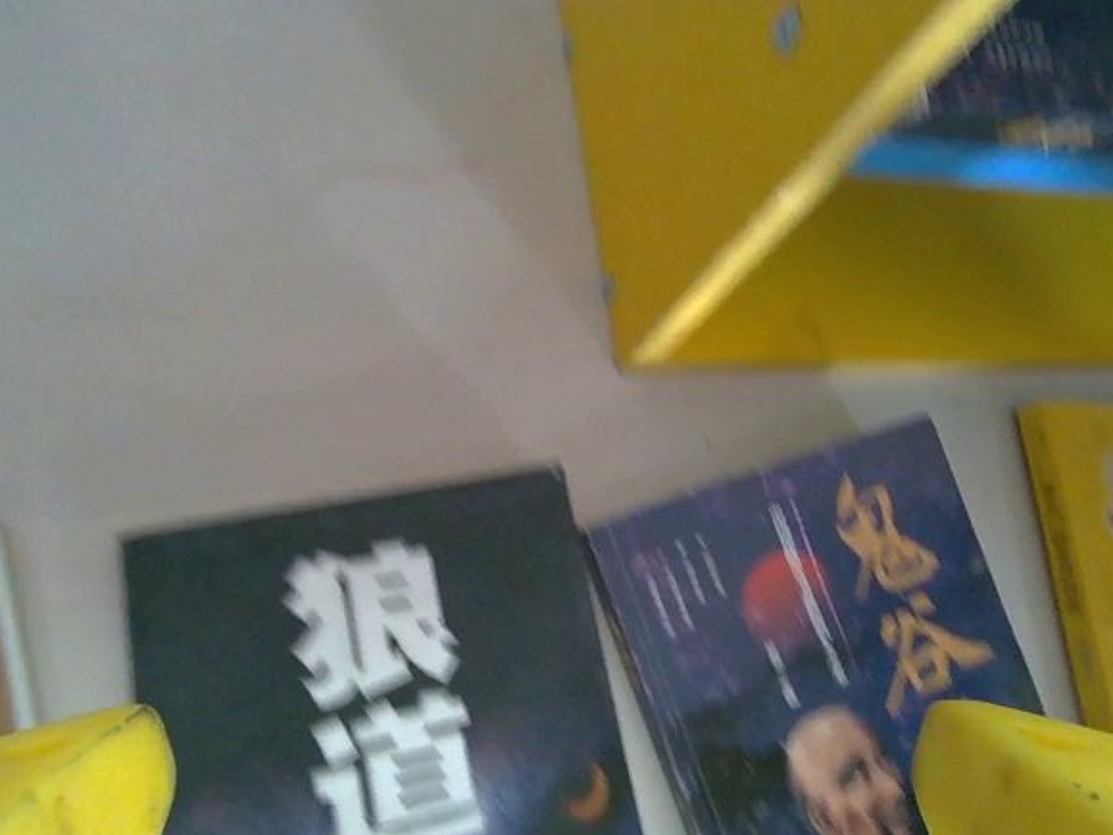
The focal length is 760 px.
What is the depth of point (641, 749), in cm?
26.9
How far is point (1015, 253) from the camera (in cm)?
37.8
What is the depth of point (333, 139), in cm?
31.1
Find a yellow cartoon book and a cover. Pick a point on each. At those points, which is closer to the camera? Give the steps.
Yellow cartoon book: pixel (1081, 447), depth: about 34.5 cm
Cover: pixel (371, 674), depth: about 23.9 cm
Comparison: 23.9 < 34.5
Answer: cover
